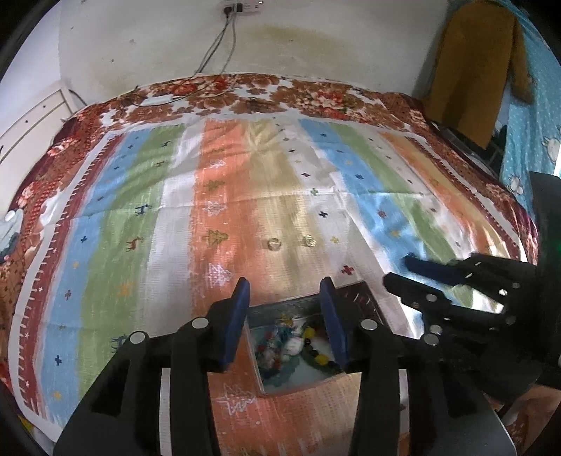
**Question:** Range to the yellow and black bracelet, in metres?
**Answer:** 0.209 metres

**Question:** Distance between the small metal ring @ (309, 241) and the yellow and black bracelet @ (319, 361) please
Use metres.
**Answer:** 0.189 metres

